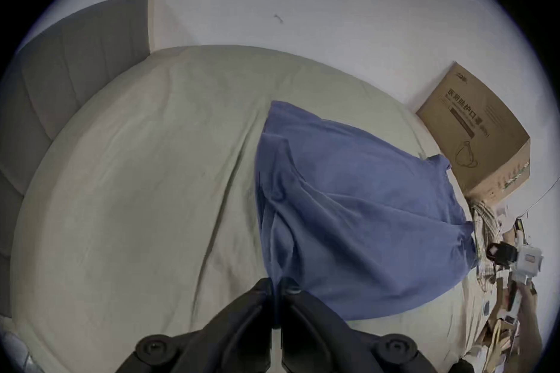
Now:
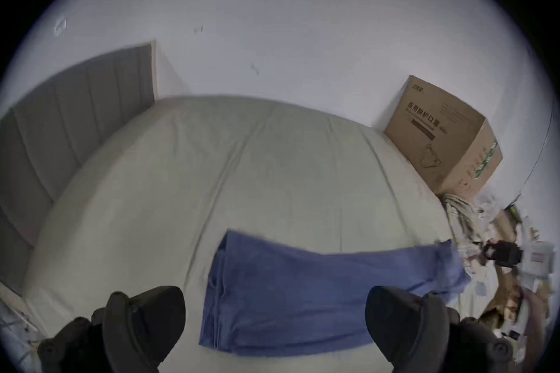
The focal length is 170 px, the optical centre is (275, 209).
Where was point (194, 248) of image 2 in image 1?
[187, 290]
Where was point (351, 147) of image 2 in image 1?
[393, 125]
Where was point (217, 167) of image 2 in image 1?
[224, 134]
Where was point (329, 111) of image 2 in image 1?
[362, 78]
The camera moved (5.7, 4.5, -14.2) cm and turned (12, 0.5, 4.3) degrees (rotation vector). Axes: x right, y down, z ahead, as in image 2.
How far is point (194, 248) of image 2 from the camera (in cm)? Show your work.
Same point in image 1: (187, 290)
Lens distortion: too large to triangulate
Estimated depth ≈ 25.7 cm
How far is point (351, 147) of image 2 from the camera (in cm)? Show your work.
Same point in image 1: (393, 125)
Lens distortion: too large to triangulate
Estimated depth ≈ 62.5 cm
